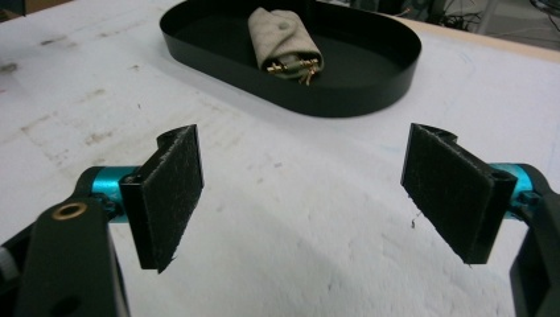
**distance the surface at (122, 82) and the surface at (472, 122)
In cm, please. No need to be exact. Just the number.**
33

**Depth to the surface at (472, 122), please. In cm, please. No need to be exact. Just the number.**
22

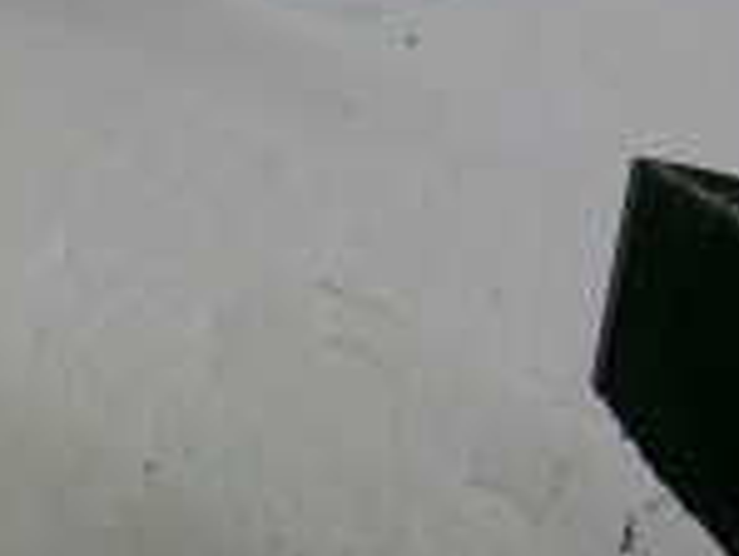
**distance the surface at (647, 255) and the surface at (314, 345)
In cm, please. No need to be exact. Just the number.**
7

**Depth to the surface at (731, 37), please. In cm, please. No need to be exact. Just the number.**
23

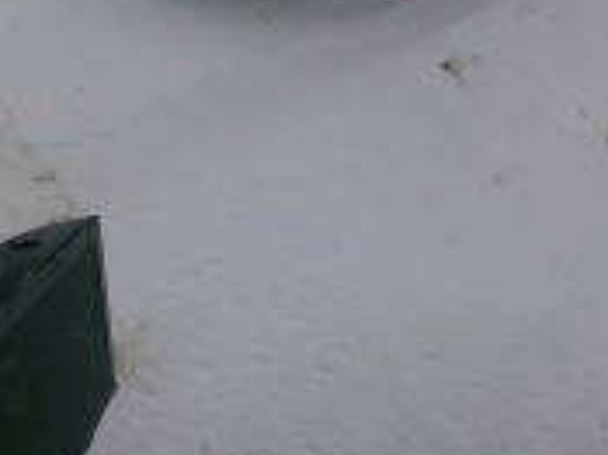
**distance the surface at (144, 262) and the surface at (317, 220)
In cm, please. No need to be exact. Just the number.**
4

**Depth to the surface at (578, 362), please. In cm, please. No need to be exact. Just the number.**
16

